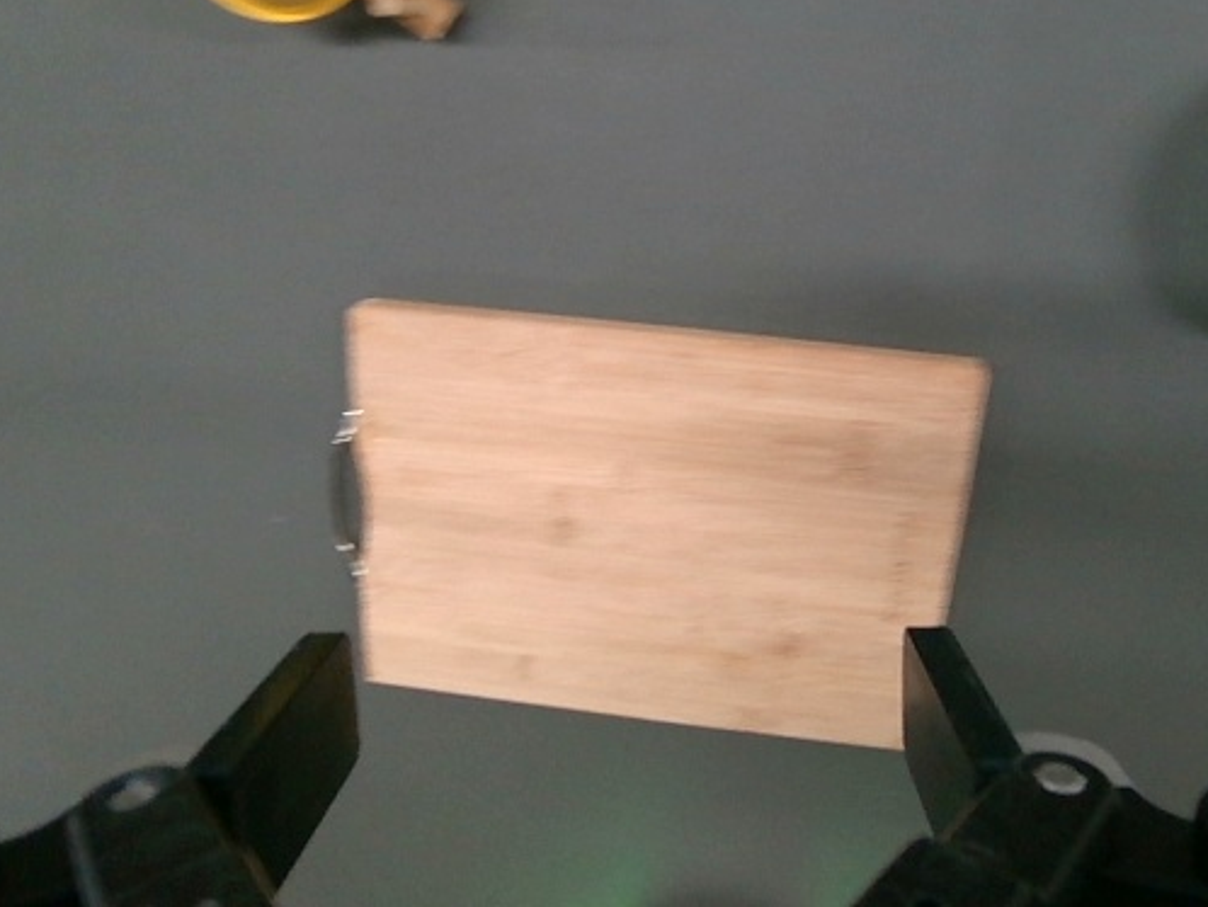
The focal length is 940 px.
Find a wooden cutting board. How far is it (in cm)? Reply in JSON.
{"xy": [631, 520], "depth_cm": 51.4}
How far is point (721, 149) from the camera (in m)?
0.463
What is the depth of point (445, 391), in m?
0.505
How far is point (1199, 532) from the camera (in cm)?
50.0
